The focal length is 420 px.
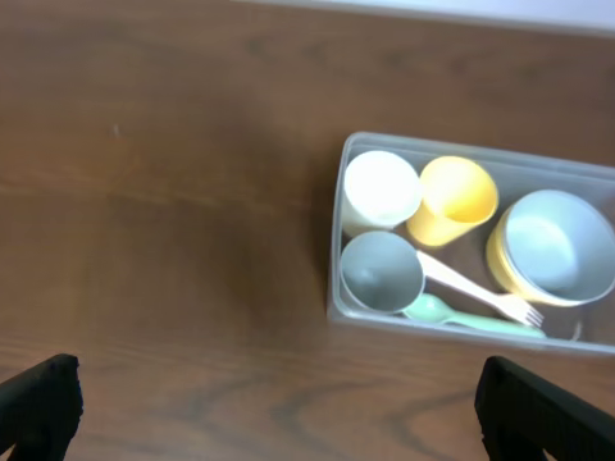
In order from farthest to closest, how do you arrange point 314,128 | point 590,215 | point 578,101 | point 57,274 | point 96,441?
point 578,101
point 314,128
point 590,215
point 57,274
point 96,441

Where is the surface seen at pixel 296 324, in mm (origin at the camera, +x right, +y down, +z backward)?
(-12, 99, -439)

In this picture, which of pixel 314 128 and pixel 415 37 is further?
pixel 415 37

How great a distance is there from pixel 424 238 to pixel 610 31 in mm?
494

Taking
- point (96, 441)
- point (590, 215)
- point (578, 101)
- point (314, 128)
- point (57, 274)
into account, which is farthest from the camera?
point (578, 101)

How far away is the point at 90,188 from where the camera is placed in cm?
46.3

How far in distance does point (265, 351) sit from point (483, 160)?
0.297 metres

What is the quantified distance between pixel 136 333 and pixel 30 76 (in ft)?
1.226

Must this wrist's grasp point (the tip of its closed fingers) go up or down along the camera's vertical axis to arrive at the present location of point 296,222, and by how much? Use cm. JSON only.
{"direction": "up", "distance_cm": 4.4}

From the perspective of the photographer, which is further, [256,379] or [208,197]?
[208,197]

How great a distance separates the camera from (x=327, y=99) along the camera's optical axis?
21.93 inches

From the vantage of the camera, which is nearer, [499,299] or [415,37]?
[499,299]

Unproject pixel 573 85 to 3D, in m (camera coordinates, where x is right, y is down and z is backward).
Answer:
(0.378, -0.208, -0.623)

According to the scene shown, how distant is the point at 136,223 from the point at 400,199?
0.287 meters

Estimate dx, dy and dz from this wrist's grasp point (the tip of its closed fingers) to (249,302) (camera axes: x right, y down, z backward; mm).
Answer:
(-54, 43, -345)

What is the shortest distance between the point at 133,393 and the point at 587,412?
0.406 meters

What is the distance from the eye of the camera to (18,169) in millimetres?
460

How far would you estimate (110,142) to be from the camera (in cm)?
49.0

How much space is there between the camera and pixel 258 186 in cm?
49.4

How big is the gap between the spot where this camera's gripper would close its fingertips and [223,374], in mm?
342

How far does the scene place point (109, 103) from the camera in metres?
0.511

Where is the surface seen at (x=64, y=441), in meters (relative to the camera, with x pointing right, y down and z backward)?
(-0.052, 0.045, -0.085)

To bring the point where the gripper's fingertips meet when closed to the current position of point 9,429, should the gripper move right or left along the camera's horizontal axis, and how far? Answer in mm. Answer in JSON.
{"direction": "left", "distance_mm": 42}

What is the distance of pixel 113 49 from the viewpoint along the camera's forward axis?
54.4 centimetres

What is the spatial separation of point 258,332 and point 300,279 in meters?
0.073

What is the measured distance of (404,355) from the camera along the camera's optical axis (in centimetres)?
44.3

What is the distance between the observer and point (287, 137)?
1.726ft
